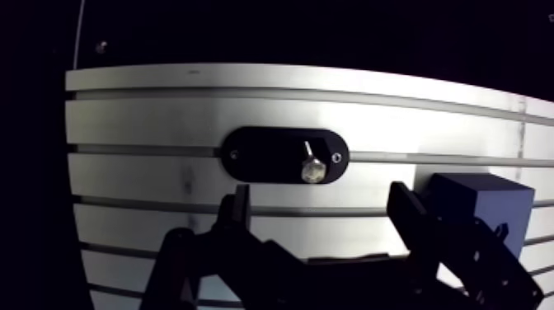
Q1. Guess how far pixel [378, 195] is from the lens. A rough figure will do.
A1. 27 centimeters

Q2. In the actual world, pixel [86, 247] is how far from pixel [516, 171]? A rough figure will do.
A2. 47 centimeters

Q3. How far is it from pixel [378, 195] over to pixel [154, 140]? A rough figure will do.
A3. 20 centimeters

Q4. Could you estimate how far pixel [516, 171] is from the camera? A rough figure will do.
A4. 27 centimeters

